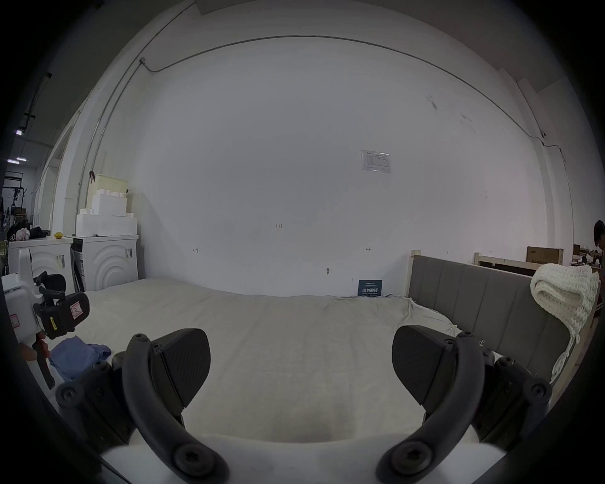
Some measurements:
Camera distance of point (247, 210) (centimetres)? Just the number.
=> 118.7
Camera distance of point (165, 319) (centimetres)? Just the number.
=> 59.9
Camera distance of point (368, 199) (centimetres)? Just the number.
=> 117.1
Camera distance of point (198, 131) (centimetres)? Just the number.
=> 116.8
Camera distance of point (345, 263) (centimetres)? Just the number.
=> 119.0
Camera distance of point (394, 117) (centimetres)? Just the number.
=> 113.5
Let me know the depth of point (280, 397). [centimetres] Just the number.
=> 33.8
